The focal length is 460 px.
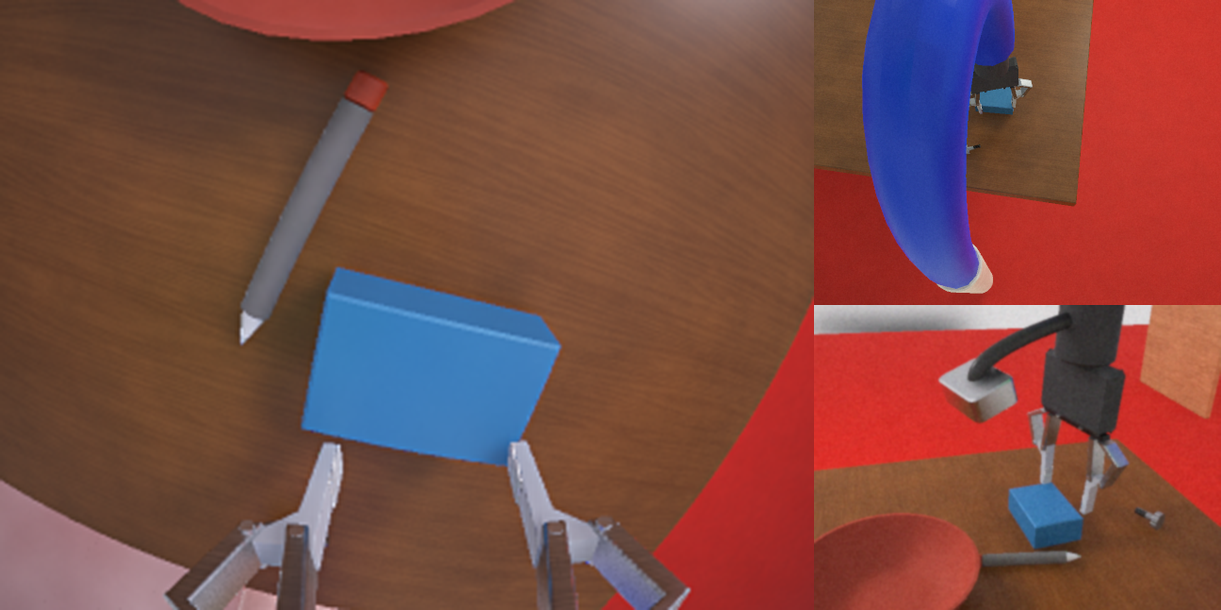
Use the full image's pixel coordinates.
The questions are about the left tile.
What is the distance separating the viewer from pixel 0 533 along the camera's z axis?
400mm

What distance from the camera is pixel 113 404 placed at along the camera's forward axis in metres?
0.185

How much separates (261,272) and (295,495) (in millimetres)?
113

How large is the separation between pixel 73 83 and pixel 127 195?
53mm

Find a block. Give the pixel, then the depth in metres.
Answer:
(426, 371), 0.148 metres

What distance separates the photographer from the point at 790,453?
120.0 centimetres

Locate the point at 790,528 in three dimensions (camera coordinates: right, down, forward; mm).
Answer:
(1703, 1039, 1397)

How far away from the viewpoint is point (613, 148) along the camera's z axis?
14.9cm

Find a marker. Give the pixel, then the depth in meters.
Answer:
(310,197), 0.143 meters

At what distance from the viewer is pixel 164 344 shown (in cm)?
17.4

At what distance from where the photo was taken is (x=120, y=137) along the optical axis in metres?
0.143

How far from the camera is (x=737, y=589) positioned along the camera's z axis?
1.544 meters

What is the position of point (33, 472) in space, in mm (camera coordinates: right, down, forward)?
(-229, 106, 206)

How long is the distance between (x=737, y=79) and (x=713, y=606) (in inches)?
99.74

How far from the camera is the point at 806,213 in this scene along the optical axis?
0.157m

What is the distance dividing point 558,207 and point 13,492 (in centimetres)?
76.8
